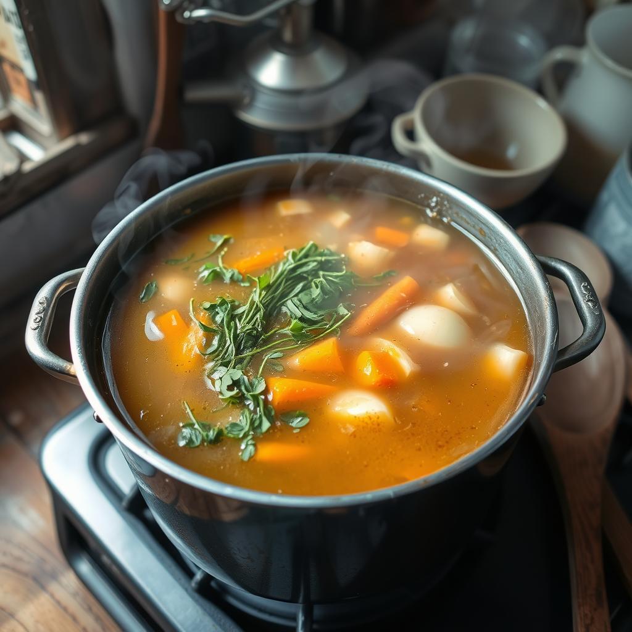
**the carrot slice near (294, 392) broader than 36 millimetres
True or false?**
false

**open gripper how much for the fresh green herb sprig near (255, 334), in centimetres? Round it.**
About 8 centimetres across.

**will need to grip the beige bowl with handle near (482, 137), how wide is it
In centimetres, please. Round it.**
My estimate is 10 centimetres.

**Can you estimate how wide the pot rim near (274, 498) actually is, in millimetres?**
250 millimetres

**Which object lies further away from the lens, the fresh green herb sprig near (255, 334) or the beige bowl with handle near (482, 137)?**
Looks like the beige bowl with handle.

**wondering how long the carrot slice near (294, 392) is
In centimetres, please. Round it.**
My estimate is 4 centimetres.

